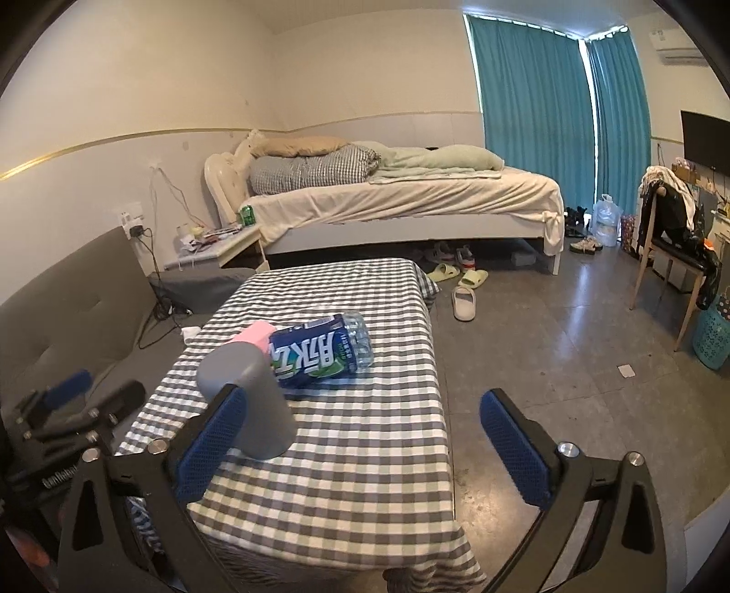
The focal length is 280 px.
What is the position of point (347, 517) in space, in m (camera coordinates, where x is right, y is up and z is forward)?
(-0.013, -0.168, 0.178)

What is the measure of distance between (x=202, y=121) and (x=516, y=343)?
86.49 inches

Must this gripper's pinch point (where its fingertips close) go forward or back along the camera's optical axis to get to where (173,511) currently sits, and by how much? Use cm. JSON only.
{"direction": "back", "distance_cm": 8.9}

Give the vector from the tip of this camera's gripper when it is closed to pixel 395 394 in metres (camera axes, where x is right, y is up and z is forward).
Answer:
(0.033, -0.058, 0.163)

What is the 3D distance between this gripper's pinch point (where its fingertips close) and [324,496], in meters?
0.145

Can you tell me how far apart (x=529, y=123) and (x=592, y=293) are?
2169 mm

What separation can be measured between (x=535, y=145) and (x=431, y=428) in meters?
3.328

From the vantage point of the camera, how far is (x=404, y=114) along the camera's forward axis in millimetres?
2350

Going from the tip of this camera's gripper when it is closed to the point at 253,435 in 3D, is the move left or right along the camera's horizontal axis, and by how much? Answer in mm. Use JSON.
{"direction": "left", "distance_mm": 98}

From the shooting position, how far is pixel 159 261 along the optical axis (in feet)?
3.740

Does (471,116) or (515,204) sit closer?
(515,204)

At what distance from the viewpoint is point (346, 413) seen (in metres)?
0.277

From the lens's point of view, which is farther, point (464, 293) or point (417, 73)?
point (417, 73)

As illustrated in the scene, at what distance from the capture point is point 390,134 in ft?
8.114

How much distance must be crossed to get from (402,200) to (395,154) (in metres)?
0.718

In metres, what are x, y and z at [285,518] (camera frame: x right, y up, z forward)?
(-0.065, -0.175, 0.177)

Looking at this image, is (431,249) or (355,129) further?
(355,129)

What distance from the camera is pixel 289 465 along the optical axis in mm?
226

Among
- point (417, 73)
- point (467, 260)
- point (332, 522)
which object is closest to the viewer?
point (332, 522)

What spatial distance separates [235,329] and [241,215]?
145.9 cm

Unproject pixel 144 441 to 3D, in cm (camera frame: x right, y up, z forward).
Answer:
(-27.5, -16.9, 24.0)

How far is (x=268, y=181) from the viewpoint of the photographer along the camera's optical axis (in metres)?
1.638

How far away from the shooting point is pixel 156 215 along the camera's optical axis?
3.564 feet

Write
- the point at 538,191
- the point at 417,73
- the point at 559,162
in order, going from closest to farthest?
the point at 538,191 → the point at 417,73 → the point at 559,162

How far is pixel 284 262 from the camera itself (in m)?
1.858

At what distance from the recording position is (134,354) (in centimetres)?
76.5

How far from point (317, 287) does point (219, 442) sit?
483 millimetres
